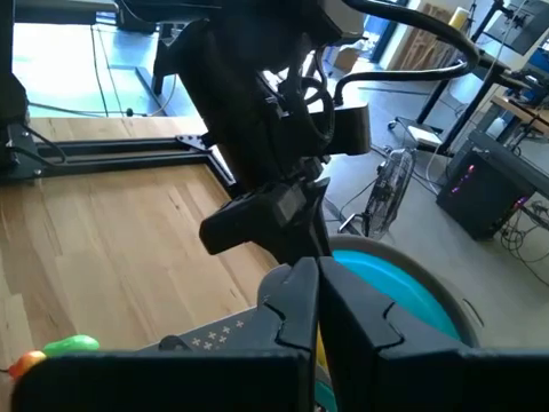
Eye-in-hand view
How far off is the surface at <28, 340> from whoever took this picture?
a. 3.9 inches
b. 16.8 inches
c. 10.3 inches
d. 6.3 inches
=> b. 16.8 inches
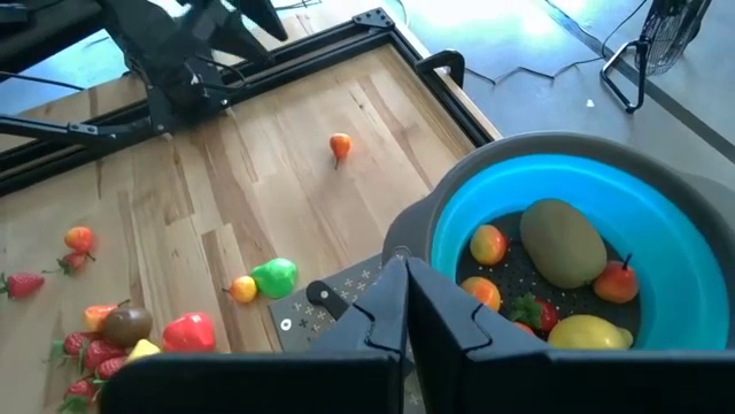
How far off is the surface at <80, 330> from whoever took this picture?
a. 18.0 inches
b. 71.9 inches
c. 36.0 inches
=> a. 18.0 inches
